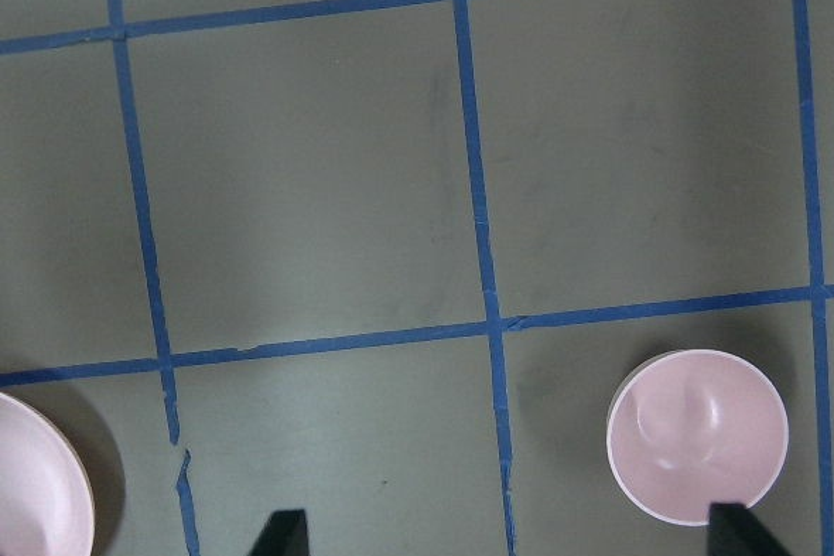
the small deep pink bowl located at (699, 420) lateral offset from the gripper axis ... right by 163 mm
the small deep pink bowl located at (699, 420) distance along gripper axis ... 313 mm
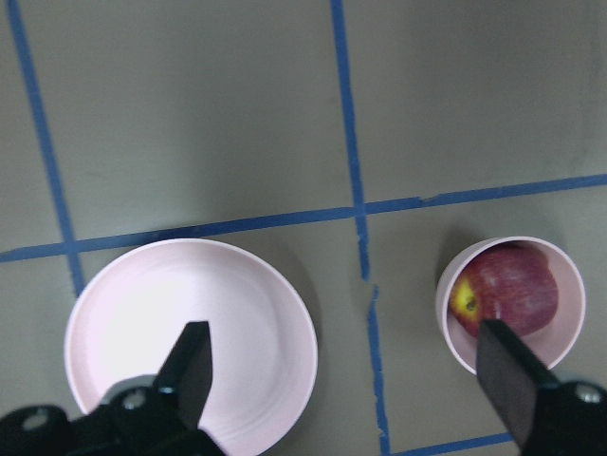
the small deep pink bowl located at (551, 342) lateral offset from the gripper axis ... right by 188 mm
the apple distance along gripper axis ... 180 mm
